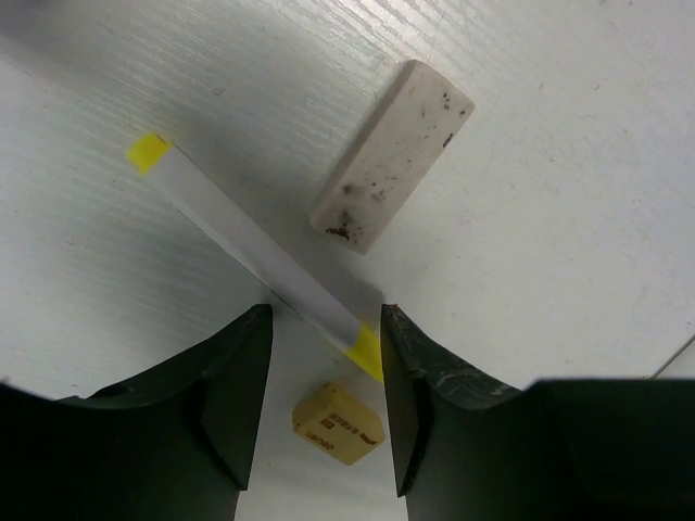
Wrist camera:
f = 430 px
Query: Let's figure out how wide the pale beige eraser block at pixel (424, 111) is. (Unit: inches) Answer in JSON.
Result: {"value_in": 0.9}
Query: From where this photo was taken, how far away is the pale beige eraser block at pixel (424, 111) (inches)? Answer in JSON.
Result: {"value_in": 4.5}
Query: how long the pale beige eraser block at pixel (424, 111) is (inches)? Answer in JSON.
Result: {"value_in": 2.1}
